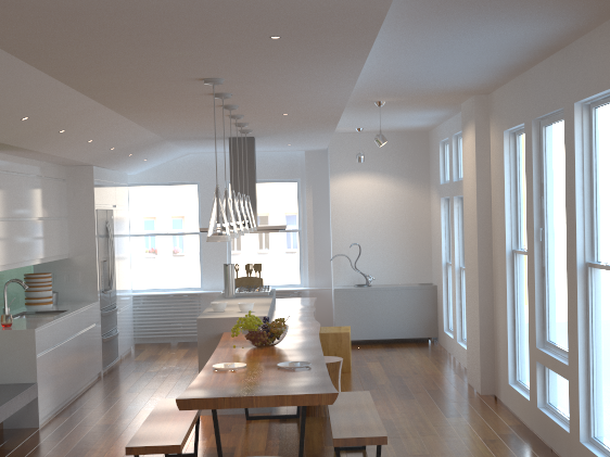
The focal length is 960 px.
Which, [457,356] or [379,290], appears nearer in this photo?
[457,356]

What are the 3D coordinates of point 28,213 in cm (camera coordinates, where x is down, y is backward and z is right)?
(-14, -892, -251)

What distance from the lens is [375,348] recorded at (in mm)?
11774

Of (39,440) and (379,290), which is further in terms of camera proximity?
(379,290)

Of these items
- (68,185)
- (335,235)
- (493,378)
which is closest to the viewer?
(493,378)

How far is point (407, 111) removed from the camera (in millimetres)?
9856

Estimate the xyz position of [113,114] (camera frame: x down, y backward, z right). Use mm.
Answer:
(-897, -7717, -1508)

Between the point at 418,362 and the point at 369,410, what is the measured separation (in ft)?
14.6

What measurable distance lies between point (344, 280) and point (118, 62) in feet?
25.0

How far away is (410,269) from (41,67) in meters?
7.85

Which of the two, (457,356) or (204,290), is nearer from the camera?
(457,356)

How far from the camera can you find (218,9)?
12.9 ft

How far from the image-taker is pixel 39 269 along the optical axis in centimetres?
1044

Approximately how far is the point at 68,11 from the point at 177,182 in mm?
9233

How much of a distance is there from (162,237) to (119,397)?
426 centimetres

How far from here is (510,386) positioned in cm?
794

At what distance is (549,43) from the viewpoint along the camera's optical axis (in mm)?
5964

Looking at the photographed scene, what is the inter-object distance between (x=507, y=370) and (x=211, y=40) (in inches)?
180

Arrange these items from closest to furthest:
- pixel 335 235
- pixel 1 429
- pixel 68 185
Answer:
pixel 1 429, pixel 68 185, pixel 335 235

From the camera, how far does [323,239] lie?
13.0 metres

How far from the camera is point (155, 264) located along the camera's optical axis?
1315 centimetres

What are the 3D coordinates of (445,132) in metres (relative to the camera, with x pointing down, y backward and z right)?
(-1.11, -11.12, 1.63)

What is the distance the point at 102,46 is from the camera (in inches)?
185
